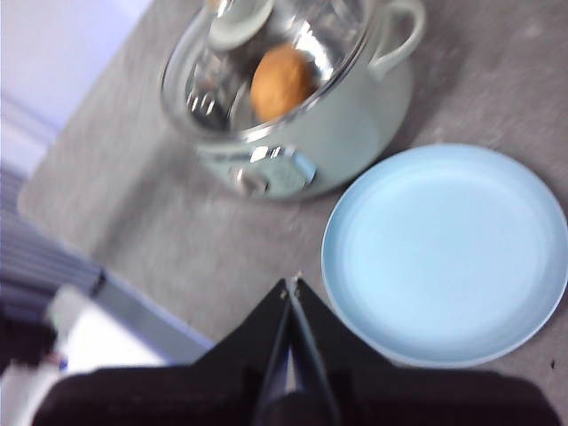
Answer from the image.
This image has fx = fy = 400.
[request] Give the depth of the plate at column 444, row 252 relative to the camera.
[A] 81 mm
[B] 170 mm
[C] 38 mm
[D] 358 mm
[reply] [D]
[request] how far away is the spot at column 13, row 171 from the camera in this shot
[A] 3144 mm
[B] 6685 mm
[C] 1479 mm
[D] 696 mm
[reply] [C]
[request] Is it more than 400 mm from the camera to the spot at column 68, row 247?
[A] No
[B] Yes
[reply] [B]
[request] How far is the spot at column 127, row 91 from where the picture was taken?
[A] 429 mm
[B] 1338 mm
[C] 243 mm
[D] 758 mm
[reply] [D]
